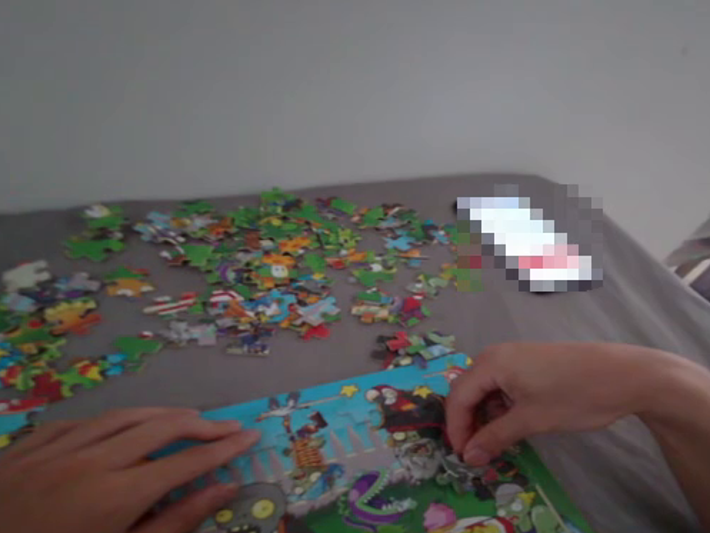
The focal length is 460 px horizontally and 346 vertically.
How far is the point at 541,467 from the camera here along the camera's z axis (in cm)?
23.6

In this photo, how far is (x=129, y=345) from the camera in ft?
1.004

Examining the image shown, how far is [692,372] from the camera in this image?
178 millimetres

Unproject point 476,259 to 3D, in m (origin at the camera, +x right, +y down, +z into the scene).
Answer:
(0.119, -0.009, 0.434)

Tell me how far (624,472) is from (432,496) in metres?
0.125

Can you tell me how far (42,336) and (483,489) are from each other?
287 mm

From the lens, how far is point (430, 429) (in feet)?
0.858

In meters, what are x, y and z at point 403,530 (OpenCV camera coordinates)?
(0.024, 0.180, 0.210)

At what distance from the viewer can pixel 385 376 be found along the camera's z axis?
29.3 cm

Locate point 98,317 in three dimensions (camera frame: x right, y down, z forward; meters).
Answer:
(-0.159, 0.046, 0.323)

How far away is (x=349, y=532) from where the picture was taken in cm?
21.1

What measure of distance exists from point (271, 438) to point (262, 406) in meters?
0.027

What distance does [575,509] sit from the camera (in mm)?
216

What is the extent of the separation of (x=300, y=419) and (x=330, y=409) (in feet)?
0.062

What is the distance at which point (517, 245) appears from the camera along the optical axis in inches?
16.39

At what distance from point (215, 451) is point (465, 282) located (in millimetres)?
240

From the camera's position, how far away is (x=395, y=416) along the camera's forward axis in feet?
0.885
